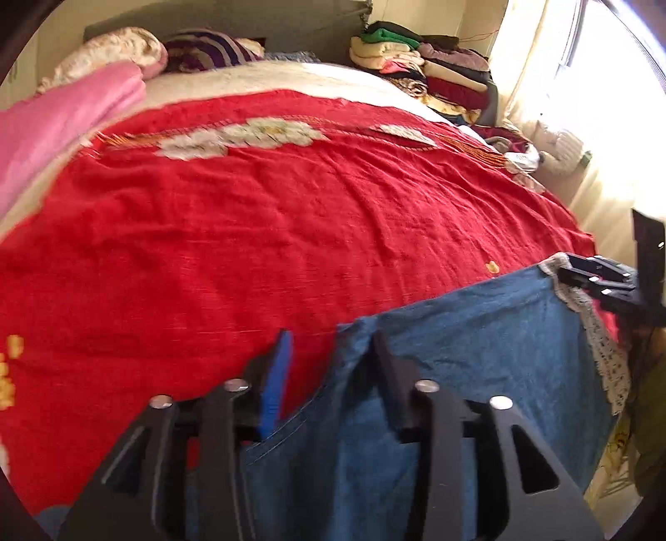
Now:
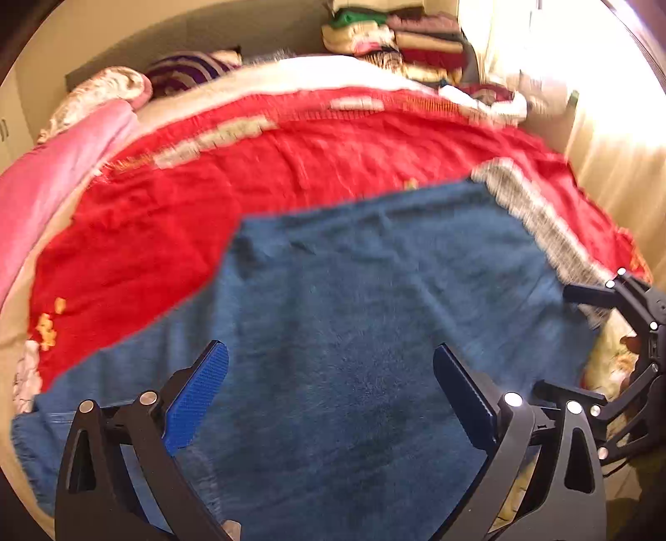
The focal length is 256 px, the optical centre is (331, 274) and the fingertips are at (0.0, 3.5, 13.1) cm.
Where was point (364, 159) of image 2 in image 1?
[442, 216]
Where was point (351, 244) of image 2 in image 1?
[469, 358]
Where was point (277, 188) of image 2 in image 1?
[353, 242]
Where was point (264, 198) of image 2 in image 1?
[338, 255]
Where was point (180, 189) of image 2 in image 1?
[200, 204]
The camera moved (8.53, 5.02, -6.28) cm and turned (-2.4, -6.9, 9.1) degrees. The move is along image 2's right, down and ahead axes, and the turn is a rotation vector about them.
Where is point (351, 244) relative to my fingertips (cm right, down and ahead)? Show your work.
Same point in image 1: (469, 358)
Lens distortion: too large to triangulate
Estimated depth ~ 17.5 cm
Right of the camera = (x - centre x) * depth / focal length = (351 - 331) * 17.5 / 256 = 1.4 cm
Down from the camera = (y - centre y) * depth / focal length = (244 - 274) * 17.5 / 256 = -2.1 cm
Offset = (right, down, depth) - fingertips = (1.4, -2.1, 17.5) - (0.0, 3.5, 13.1) = (1.4, -5.6, 4.4) cm
Between the fingers? no
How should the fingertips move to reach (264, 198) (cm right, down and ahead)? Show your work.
Same point in image 1: (338, 255)
Lens distortion: small
Corrected for the turn = (338, 255) rotated by (2.4, 6.9, -9.1) degrees = (365, 241)
Shift in x = 365 - 264 = 101 px
Pixels from centre = 365 - 331 = 34 px
Depth = (focal length * move right - pixels from centre * move ahead) / shift = (256 * 8.53 - 34 * (-6.28)) / 101 = (2183.68 - (-213.52)) / 101 = 2397.2 / 101 = 23.7 cm
Right of the camera ~ -6.5 cm
Down from the camera ~ -7.5 cm
Offset = (right, down, depth) - fingertips = (-6.5, -7.5, 23.7) - (0.0, 3.5, 13.1) = (-6.5, -11.0, 10.6) cm
Between the fingers? no
